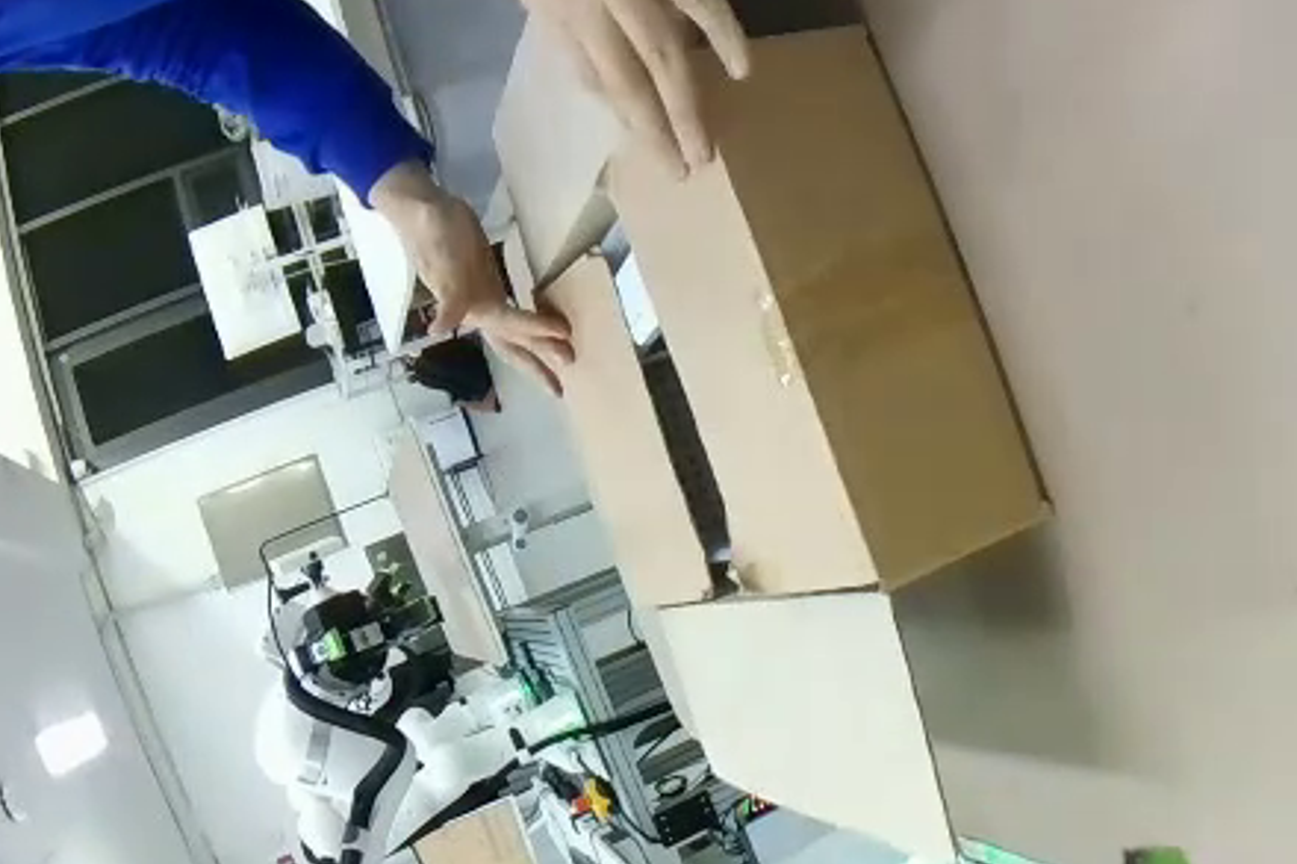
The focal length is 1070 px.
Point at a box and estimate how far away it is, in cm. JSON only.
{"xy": [832, 452], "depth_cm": 43.8}
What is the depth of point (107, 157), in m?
5.04
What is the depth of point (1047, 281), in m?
0.43
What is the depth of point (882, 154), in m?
0.46
